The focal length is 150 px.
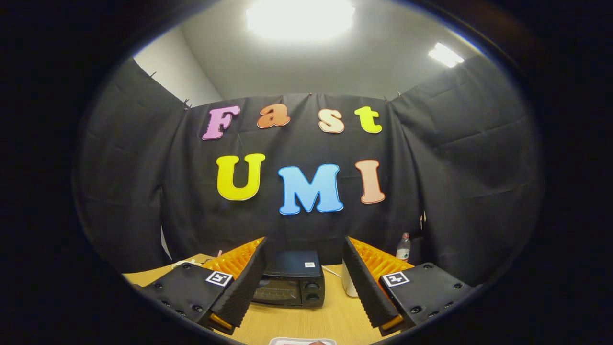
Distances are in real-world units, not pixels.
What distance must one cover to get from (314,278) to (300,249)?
1.513 ft

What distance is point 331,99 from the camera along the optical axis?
98.3 cm

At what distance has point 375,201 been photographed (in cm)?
82.7

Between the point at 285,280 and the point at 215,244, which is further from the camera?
the point at 215,244

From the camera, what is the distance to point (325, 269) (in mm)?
619

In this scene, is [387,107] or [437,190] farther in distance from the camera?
[387,107]

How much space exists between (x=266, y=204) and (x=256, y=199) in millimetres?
60

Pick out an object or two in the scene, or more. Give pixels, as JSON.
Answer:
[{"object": "wooden table", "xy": [297, 321]}]

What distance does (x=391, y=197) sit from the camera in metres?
0.833

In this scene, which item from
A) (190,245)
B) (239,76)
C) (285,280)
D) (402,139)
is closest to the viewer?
(285,280)

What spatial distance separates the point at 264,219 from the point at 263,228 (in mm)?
58

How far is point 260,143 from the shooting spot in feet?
2.787

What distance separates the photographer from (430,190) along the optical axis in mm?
724

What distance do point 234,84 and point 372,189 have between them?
2.031 m

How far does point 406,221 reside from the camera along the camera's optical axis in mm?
771

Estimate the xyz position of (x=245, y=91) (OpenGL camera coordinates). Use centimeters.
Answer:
(-83.3, 123.0, -156.3)

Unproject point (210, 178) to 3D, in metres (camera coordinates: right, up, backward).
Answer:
(-0.590, -0.020, -0.768)

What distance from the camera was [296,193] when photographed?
2.623 ft
